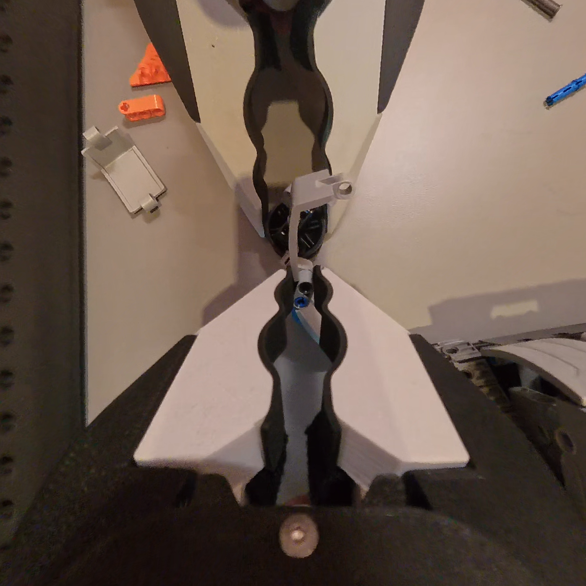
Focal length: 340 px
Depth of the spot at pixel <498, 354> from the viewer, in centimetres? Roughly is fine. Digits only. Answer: 12
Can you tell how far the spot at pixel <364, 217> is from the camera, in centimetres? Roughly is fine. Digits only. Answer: 19
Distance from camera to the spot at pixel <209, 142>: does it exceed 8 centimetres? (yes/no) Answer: Yes.
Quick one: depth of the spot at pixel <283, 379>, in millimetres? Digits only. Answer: 188
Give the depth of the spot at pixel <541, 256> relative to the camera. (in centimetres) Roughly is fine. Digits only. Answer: 18
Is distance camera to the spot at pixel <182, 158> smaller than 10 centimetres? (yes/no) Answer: No.
